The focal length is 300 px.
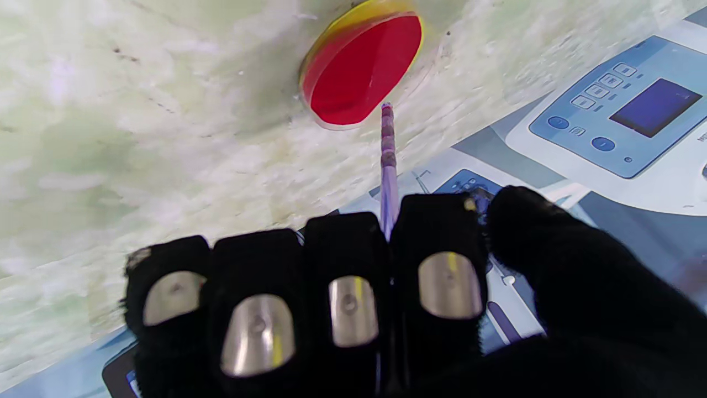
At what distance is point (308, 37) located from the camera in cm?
14.5

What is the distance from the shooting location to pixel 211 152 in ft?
0.597

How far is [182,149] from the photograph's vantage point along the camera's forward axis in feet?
0.549

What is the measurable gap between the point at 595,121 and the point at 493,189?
0.206 m

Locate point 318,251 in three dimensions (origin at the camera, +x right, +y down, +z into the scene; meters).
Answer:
(-0.008, 0.012, 0.074)

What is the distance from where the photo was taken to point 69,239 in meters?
0.184

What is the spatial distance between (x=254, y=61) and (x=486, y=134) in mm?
447

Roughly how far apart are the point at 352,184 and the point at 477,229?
29.8 centimetres

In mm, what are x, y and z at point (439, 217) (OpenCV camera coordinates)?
(22, 4, 76)

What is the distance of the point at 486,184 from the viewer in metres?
0.467

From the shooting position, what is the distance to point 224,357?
59 millimetres

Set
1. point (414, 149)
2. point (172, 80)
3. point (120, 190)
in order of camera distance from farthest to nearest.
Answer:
1. point (414, 149)
2. point (120, 190)
3. point (172, 80)

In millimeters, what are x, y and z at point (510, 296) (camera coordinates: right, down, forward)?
(215, 131, 409)

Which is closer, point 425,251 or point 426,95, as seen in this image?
point 425,251

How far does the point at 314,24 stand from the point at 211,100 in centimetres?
6.2

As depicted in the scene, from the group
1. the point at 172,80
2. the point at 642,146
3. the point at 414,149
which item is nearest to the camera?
the point at 172,80

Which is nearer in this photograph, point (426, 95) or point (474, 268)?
point (474, 268)

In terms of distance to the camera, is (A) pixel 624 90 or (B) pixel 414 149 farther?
(A) pixel 624 90

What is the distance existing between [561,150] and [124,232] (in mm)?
563

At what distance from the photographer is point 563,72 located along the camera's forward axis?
0.413 meters

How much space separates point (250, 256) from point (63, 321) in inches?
13.93

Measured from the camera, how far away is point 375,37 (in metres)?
0.154

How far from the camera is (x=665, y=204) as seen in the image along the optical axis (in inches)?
16.74
